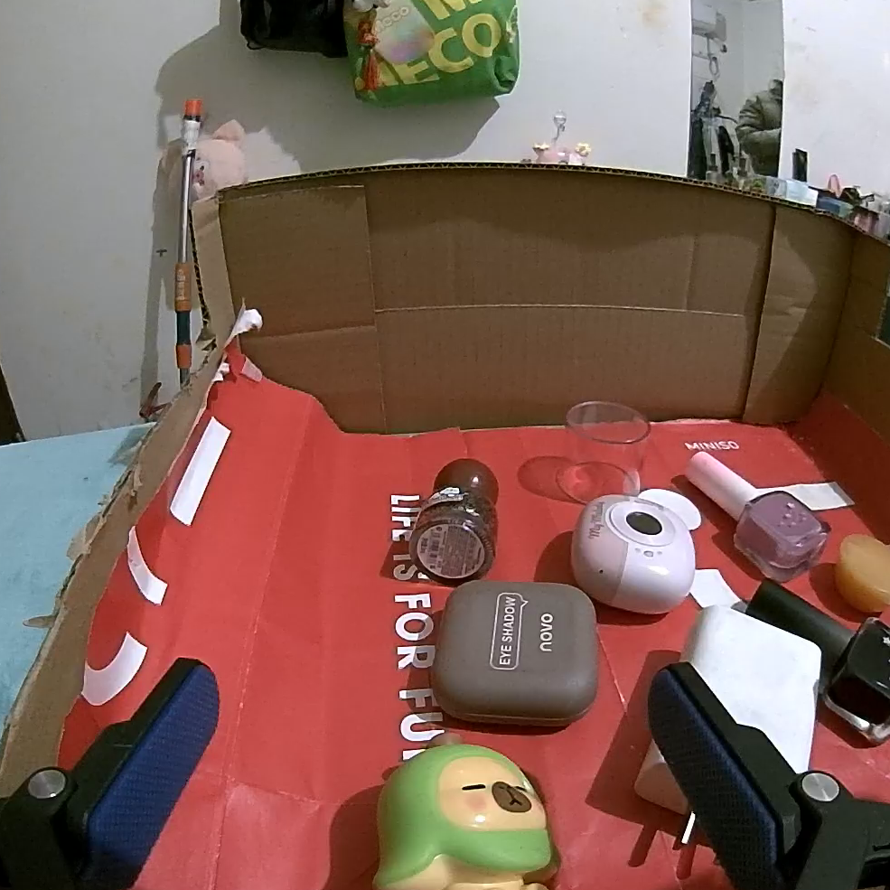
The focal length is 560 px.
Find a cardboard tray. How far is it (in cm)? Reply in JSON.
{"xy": [422, 295], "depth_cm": 25.1}
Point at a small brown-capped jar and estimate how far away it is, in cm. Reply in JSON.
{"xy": [452, 540], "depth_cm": 19.3}
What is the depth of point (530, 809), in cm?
10.6
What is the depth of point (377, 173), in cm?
21.4
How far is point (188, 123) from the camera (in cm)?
81.4
